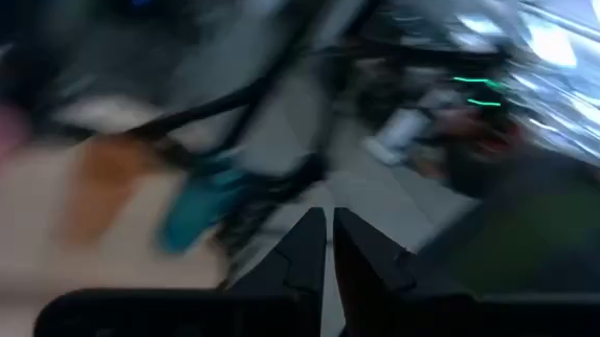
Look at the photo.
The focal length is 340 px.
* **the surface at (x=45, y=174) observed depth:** 467 mm
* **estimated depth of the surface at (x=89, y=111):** 657 mm
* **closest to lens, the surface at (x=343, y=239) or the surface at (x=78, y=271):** The surface at (x=343, y=239)
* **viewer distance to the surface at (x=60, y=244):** 413 mm
